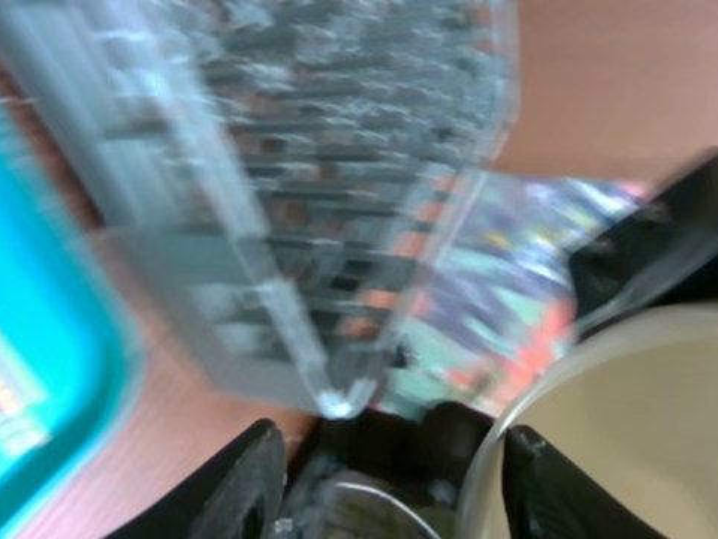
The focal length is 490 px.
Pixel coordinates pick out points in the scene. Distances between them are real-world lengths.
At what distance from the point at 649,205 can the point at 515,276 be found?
77.9 cm

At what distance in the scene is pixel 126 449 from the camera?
0.306 meters

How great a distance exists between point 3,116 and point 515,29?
663 millimetres

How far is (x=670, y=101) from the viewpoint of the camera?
0.629 meters

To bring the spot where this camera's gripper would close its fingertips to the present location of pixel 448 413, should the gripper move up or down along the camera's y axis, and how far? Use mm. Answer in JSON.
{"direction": "down", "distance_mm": 95}

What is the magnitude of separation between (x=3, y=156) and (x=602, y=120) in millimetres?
713

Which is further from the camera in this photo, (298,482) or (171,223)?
(298,482)

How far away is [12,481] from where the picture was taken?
24.7 centimetres

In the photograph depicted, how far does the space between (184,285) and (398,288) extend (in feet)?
0.609

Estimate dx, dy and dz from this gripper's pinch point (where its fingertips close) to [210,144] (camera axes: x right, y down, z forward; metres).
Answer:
(-0.066, -0.085, 0.108)

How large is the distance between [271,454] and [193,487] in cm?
2.2

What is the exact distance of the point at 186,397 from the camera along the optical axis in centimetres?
34.1

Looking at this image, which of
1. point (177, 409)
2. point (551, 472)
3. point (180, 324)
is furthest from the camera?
point (177, 409)

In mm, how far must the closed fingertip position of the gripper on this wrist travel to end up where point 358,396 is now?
248

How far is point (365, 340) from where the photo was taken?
0.373 m

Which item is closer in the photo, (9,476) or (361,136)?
(9,476)

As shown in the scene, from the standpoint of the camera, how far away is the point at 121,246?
27.1 centimetres

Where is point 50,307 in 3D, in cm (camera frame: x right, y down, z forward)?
(-15.4, 1.9, 25.3)

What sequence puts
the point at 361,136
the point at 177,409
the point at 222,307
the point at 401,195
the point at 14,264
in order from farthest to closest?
1. the point at 401,195
2. the point at 361,136
3. the point at 177,409
4. the point at 222,307
5. the point at 14,264

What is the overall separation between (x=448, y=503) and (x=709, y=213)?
1.057 feet

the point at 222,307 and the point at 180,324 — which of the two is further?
the point at 180,324

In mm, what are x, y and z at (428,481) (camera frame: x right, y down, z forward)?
(58, 174, 395)

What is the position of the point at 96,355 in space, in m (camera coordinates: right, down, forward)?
(-0.143, 0.047, 0.275)

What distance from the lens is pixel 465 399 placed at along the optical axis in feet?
3.762

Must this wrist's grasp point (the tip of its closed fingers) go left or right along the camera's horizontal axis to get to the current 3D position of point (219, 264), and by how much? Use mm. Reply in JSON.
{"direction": "left", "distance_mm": 77}

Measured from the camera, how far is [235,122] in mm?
340

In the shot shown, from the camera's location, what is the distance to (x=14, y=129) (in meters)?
0.228
